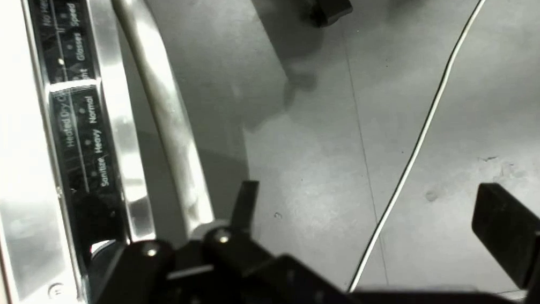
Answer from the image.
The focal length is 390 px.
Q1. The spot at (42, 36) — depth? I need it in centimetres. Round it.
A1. 23 cm

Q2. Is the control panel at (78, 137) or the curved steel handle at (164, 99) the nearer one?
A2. the control panel

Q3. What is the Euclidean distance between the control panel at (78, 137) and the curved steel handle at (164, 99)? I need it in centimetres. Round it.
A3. 8 cm

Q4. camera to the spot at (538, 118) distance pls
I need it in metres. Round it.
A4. 0.88 m

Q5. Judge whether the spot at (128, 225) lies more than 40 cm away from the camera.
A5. no

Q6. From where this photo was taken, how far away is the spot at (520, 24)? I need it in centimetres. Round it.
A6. 88 cm

